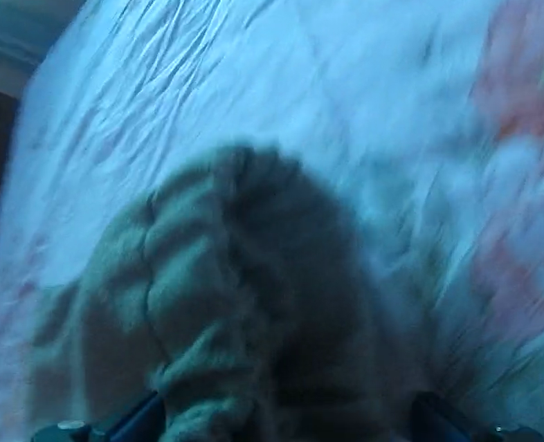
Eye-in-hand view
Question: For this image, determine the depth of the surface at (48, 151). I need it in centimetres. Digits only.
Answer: 82

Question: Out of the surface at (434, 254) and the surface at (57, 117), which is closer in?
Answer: surface at (434, 254)

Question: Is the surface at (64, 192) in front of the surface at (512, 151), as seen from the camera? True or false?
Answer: false

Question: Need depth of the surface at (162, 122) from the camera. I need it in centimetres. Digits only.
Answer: 37

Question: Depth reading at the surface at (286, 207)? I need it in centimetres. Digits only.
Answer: 14

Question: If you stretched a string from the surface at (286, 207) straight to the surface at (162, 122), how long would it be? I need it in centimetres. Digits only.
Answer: 26

